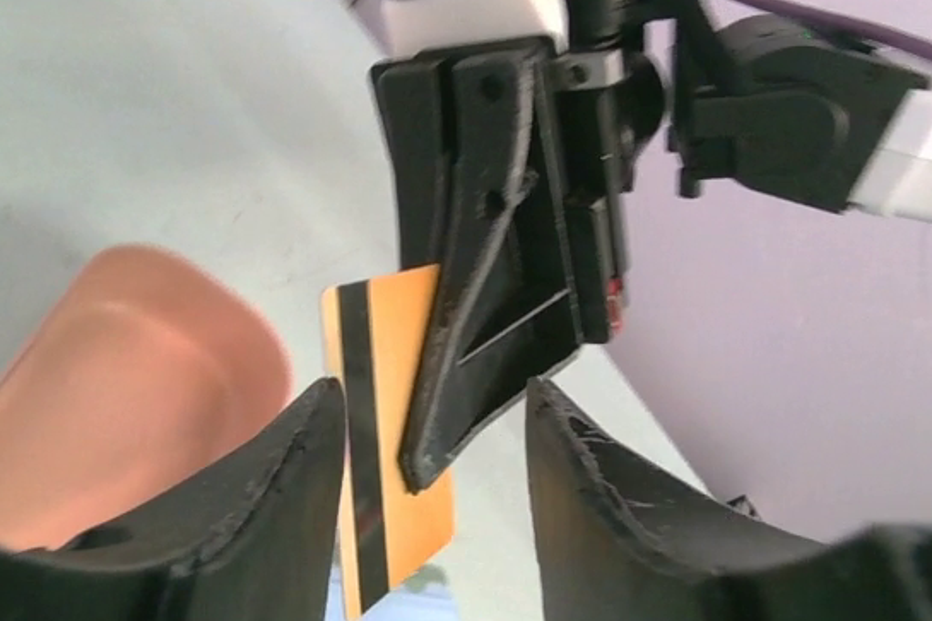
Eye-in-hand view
The side of the gripper that the gold credit card located at (394, 524) is on is the left.
